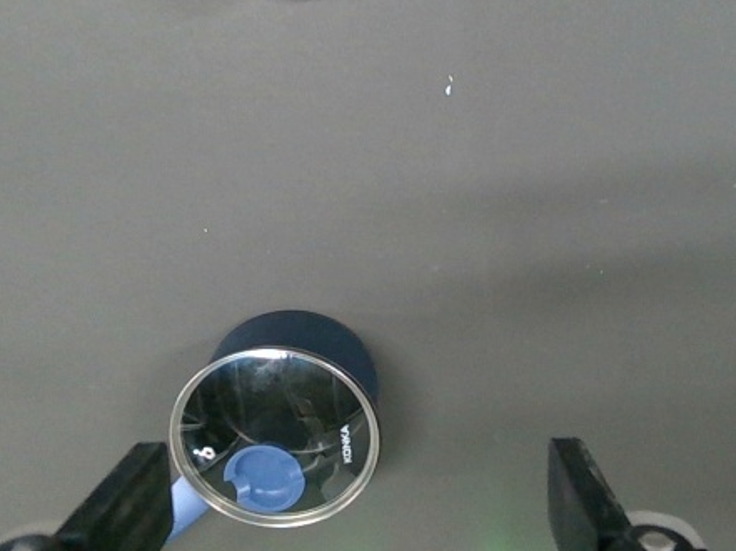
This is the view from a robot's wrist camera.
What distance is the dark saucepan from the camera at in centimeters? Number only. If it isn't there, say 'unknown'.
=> 54.3
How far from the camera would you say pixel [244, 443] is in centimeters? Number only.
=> 54.0
